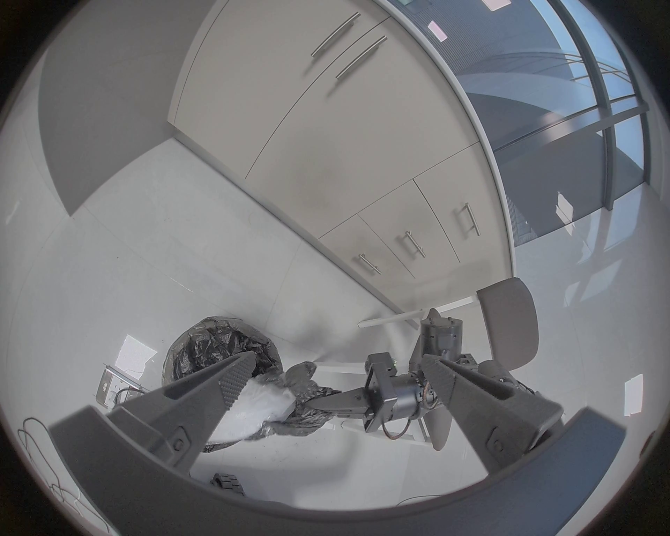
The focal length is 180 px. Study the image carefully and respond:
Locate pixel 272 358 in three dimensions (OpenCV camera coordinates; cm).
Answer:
(-12.9, 18.6, 34.2)

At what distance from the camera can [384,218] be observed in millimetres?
613

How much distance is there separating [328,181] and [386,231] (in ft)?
0.897

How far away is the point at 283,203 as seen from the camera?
0.652m

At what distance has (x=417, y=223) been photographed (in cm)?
59.4

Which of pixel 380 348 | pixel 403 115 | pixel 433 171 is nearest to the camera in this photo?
pixel 403 115

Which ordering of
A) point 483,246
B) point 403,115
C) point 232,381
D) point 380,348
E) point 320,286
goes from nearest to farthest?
1. point 232,381
2. point 403,115
3. point 483,246
4. point 320,286
5. point 380,348

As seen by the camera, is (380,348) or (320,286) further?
(380,348)

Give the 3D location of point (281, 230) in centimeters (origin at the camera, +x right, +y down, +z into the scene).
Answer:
(-23.7, -16.9, 78.1)

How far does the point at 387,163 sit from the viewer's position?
0.460 metres

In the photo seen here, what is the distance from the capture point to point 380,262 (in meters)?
0.797

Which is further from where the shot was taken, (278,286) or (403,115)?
(278,286)

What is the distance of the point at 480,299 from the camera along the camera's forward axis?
550 mm

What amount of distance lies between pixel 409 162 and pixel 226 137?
57.9 cm

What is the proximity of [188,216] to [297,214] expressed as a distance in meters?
0.398

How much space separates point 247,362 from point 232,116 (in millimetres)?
653

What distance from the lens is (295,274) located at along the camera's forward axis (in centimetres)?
76.4

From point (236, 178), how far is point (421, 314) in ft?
3.205

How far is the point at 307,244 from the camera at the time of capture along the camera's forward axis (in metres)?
0.873

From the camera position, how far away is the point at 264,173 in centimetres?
55.8

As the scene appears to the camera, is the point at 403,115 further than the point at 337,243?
No

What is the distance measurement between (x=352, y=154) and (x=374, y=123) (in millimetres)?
108

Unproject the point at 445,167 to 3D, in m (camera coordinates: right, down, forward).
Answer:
(0.313, -0.284, 0.421)
